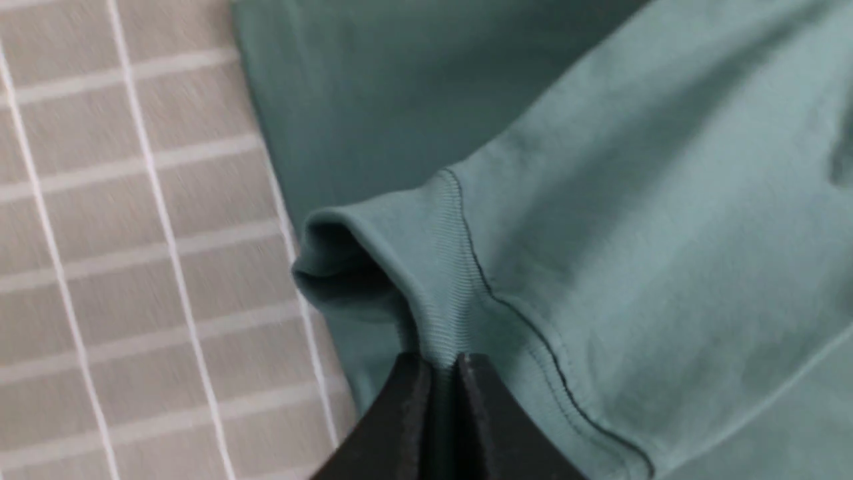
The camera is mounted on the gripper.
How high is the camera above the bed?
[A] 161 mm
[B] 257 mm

B

